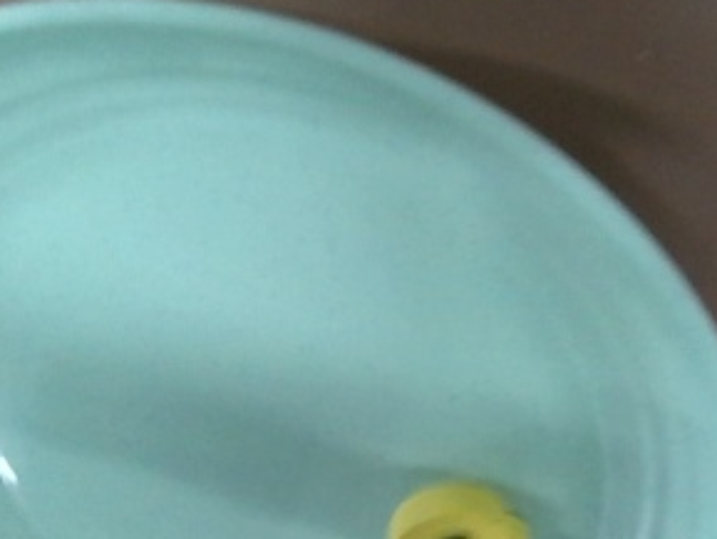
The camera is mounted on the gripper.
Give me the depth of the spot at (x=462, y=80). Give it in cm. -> 16.1 centimetres.
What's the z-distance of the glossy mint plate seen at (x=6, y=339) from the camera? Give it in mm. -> 196 millimetres.
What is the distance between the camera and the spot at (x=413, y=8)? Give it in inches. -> 6.2 inches.
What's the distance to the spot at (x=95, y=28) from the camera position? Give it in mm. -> 149 millimetres.
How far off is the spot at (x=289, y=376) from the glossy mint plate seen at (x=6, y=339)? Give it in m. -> 0.055 metres.
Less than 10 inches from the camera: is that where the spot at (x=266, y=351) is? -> Yes.
